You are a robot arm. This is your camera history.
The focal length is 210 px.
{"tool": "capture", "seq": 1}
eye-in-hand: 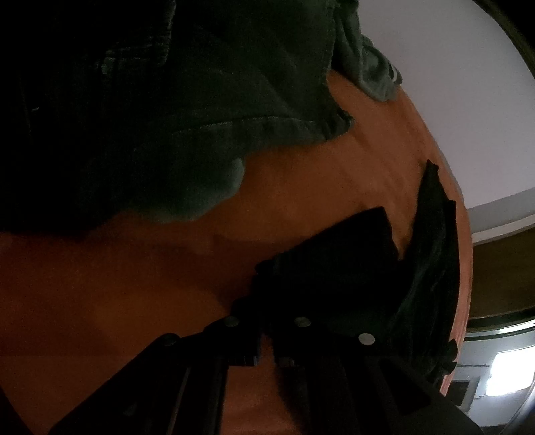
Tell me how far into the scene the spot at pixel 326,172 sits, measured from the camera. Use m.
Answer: 0.188m from the camera.
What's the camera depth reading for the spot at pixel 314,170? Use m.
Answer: Approximately 0.181m.
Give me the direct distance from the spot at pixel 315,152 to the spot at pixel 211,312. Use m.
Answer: Looks like 0.164m.
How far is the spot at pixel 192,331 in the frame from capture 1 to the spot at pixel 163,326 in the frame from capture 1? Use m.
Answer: The distance is about 0.018m.
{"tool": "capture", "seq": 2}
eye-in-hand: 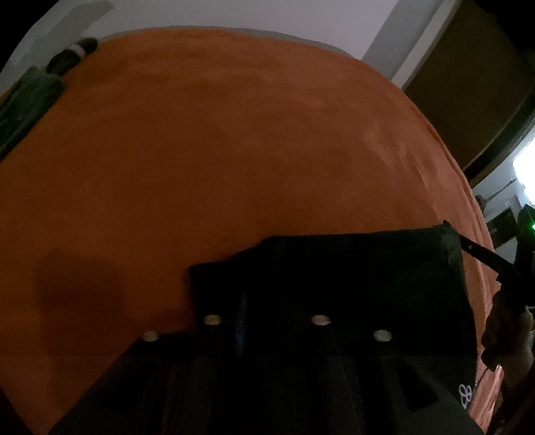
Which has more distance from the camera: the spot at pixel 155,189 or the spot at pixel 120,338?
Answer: The spot at pixel 155,189 is more distant.
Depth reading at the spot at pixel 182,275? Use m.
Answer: Looks like 0.138m.
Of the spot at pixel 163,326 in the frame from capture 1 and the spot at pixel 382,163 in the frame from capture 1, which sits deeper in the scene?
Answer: The spot at pixel 382,163 in the frame from capture 1 sits farther back.
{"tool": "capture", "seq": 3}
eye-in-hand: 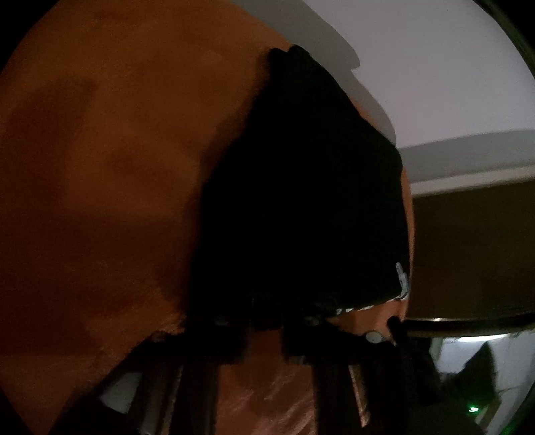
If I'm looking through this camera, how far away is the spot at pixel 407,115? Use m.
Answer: 0.417m.
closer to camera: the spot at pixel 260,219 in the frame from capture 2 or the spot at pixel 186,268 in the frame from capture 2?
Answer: The spot at pixel 186,268 in the frame from capture 2 is nearer.
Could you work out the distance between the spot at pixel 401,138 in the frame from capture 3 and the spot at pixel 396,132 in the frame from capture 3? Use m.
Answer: Straight line: 0.034m.
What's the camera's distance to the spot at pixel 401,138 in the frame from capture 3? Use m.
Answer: 0.510m, roughly.
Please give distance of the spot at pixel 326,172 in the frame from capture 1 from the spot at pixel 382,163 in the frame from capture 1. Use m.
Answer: About 0.131m, straight-line.
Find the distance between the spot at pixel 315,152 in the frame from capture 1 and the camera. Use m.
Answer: Its depth is about 0.186m.
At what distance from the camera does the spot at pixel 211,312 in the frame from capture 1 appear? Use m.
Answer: Maybe 0.119m.
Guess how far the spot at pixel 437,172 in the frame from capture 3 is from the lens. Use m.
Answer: Close to 0.581m.
